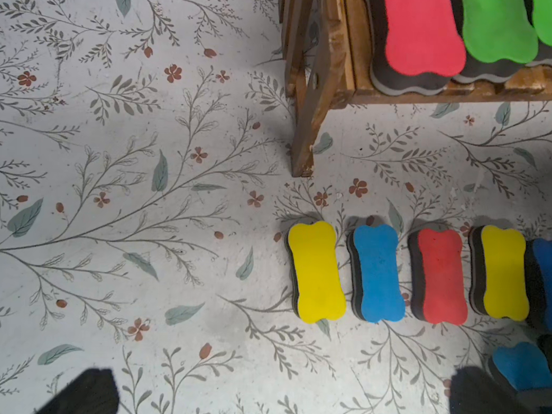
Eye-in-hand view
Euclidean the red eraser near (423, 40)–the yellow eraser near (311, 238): 6.5 inches
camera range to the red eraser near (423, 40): 6.3 inches
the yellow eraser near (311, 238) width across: 1.3 inches
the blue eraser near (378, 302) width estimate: 1.4 inches
